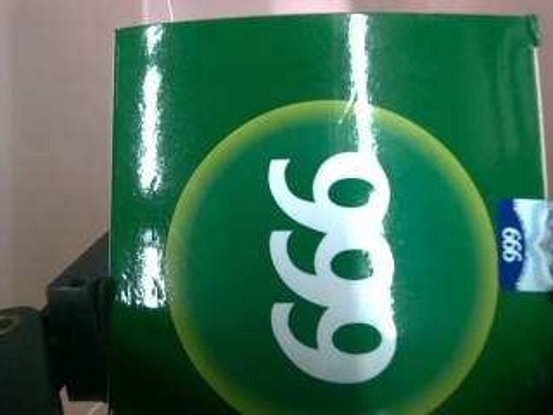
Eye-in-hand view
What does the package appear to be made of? It appears to be made of thin cardboard with a glossy printed finish.
Tell me how far into the scene pixel (x=223, y=182) sits, measured from the camera. [m] Roughly is fine. Approx. 0.07 m.
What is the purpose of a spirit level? A spirit level is used to check whether a surface is truly horizontal or vertical.
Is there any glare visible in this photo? Yes, bright streaks of reflected light run across the glossy surface of the package.
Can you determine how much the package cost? No, the price of the package cannot be determined from this photo.
Less than 0.033 m between the lens and the green box seen at (x=327, y=215)? Answer yes or no. No.
